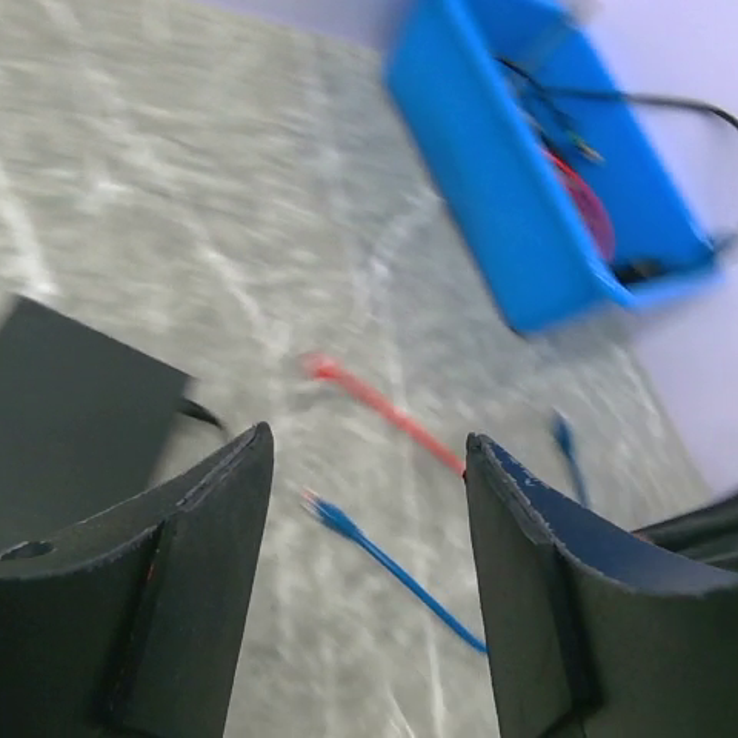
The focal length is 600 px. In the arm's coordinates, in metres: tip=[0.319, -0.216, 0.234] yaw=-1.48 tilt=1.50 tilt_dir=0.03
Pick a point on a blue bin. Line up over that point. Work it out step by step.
Blue bin: at (528, 237)
Going straight down, the gripper lands at: (118, 605)
Gap right in the picture ≈ 0.250 m
Gap up in the picture ≈ 0.342 m
Picture right, in the arm's axes = (cos(yaw), sin(yaw)) = (cos(-1.48), sin(-1.48)) = (0.091, -0.996)
Picture up, in the arm's axes = (-sin(yaw), cos(yaw)) = (0.996, 0.091)
Move = gap right * picture right + gap up * picture up = 0.250 * (0.091, -0.996) + 0.342 * (0.996, 0.091) = (0.363, -0.218) m
Target = tip + move = (0.319, -0.216) + (0.363, -0.218) = (0.682, -0.434) m
Length of the move = sqrt(0.363^2 + (-0.218)^2) = 0.423 m
Lined up before the move (within 0.02 m)? 0.423 >= 0.02, so no
